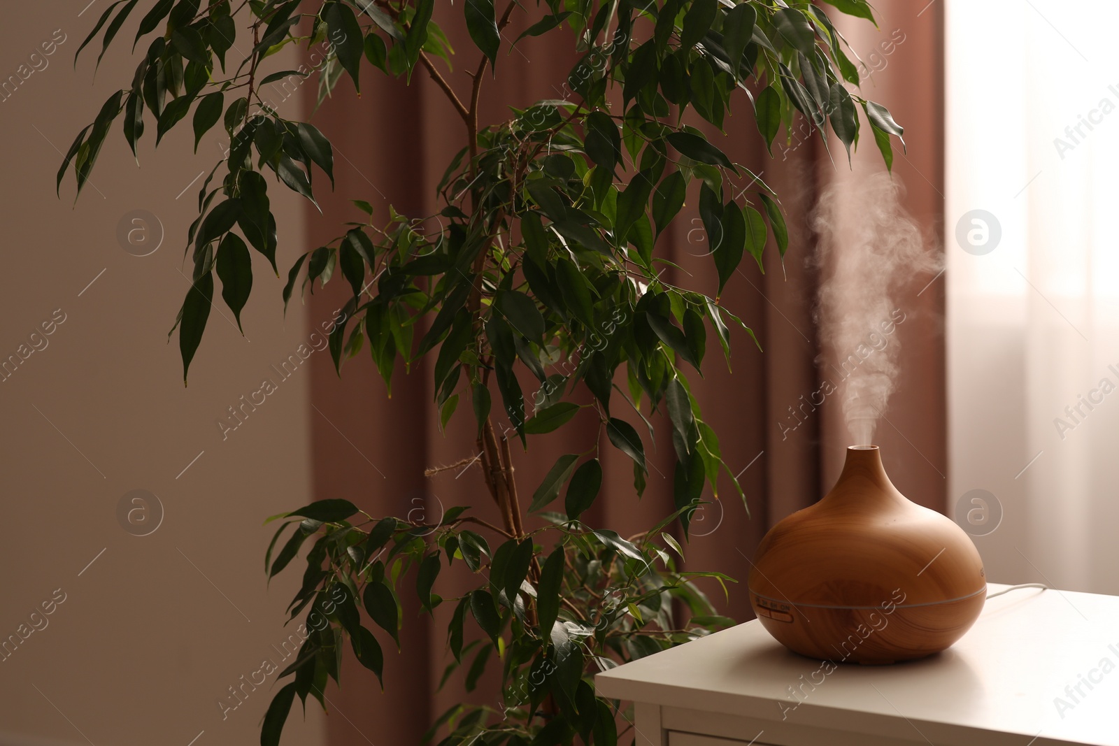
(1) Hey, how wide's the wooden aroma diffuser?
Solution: ~16.5 cm
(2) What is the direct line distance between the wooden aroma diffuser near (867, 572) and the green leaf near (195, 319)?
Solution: ~50.6 cm
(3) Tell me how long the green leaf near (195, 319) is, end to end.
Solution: ~8.1 cm
